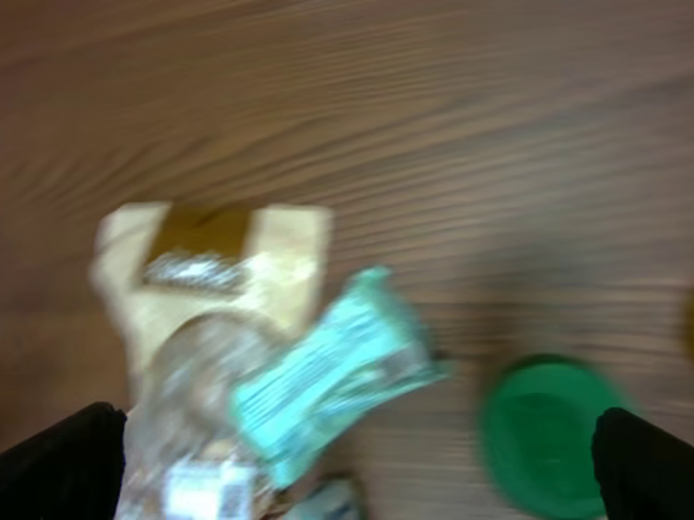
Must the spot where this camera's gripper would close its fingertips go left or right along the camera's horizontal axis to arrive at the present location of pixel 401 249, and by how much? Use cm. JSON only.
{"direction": "right", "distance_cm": 2.9}

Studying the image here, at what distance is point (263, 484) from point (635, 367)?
9.13 inches

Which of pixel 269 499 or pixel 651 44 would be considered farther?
pixel 269 499

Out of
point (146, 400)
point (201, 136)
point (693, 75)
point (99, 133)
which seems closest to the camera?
point (693, 75)

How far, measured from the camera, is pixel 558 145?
267 mm

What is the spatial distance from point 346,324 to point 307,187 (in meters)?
0.099

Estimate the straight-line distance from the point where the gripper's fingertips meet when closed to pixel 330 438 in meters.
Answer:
0.202

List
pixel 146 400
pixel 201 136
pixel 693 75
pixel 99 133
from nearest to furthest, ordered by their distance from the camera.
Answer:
pixel 693 75 < pixel 146 400 < pixel 201 136 < pixel 99 133

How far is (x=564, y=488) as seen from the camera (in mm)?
181

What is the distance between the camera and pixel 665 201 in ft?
0.816

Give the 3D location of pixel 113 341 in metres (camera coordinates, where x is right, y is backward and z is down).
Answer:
(-0.172, -0.353, 0.060)

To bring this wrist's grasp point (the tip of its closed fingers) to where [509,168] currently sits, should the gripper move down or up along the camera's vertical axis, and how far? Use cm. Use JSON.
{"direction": "up", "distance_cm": 8.9}

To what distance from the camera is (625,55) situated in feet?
0.845

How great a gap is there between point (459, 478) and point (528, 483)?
99 mm

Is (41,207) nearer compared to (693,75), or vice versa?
(693,75)

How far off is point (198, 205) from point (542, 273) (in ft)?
0.763

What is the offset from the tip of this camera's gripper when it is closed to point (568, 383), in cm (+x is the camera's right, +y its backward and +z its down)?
(8.5, -9.0, 1.6)

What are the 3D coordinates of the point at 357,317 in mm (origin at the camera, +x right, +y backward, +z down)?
(7, -271, 33)

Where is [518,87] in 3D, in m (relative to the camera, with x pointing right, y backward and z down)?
(0.103, -0.275, -0.104)

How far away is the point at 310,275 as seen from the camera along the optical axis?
30.1 centimetres

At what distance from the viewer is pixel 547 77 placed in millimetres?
270

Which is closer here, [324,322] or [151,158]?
[324,322]

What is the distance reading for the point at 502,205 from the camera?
275mm

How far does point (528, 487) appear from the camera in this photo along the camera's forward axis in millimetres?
186

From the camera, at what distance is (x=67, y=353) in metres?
0.365

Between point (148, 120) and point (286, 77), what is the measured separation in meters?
0.113

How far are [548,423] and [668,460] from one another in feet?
0.405
